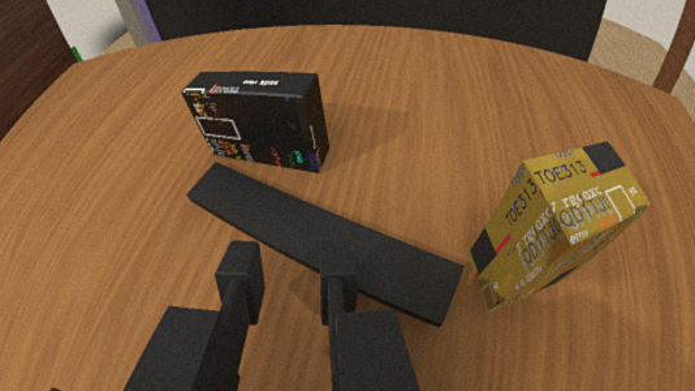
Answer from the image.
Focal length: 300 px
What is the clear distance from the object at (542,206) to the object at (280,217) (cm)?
0.6 centimeters
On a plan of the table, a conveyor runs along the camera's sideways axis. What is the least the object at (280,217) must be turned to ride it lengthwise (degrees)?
27 degrees
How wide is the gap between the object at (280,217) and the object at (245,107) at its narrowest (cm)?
0.9 centimeters
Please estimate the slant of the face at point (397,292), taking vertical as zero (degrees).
90 degrees
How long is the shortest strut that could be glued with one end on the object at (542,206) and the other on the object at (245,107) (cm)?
8.6 centimeters
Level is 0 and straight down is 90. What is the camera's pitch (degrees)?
55 degrees
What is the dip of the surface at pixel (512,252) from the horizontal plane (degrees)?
90 degrees
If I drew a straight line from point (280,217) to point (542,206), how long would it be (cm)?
10.8 centimeters
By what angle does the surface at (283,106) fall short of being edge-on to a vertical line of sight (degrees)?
0 degrees
